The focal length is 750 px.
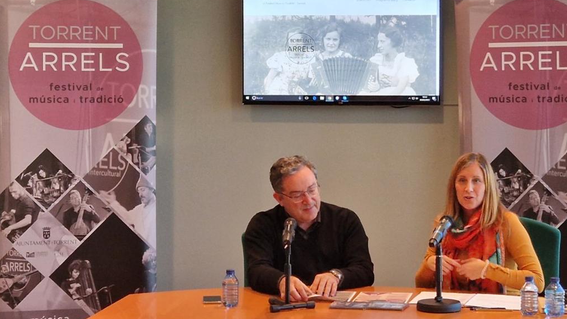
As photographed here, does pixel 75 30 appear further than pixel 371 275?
Yes

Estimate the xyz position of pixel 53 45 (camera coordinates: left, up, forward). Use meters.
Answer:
(1.37, 0.68, 4.52)

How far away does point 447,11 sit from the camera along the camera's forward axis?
4.97m

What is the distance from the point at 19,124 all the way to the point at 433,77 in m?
2.60

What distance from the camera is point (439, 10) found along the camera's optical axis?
192 inches

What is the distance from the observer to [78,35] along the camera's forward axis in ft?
14.8

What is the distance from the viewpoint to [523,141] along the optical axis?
14.4 feet

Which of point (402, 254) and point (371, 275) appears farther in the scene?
point (402, 254)

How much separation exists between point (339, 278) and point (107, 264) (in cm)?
190

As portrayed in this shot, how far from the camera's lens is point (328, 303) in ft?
9.48

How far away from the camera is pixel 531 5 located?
4.37m

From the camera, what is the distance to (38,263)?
4.50m

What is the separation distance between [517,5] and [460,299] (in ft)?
7.25

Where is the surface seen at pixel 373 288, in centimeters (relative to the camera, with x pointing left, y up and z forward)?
(-39, -56, 323)

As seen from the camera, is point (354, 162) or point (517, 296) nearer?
point (517, 296)

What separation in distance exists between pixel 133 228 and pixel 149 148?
0.49 m

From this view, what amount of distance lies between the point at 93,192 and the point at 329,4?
6.37 ft

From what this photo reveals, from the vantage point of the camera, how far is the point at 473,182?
10.8 feet

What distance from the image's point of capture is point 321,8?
195 inches

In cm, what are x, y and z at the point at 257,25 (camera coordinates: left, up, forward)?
(17, 89, 500)

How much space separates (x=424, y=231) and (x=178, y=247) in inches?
66.8
